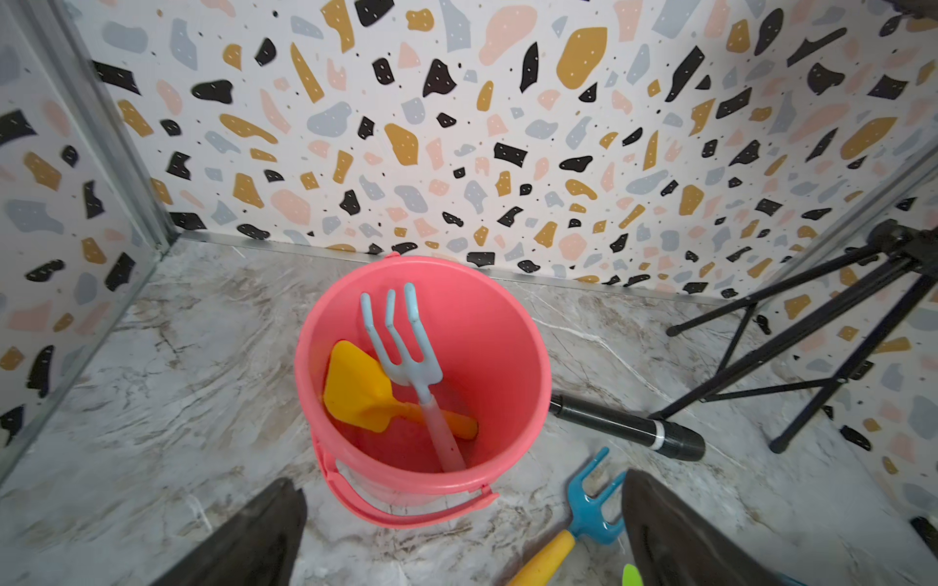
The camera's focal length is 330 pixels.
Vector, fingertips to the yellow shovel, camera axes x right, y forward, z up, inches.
(-4.0, 8.8, -1.4)
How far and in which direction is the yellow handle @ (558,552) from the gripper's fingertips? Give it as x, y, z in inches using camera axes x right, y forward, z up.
(4.0, 10.0, -7.7)
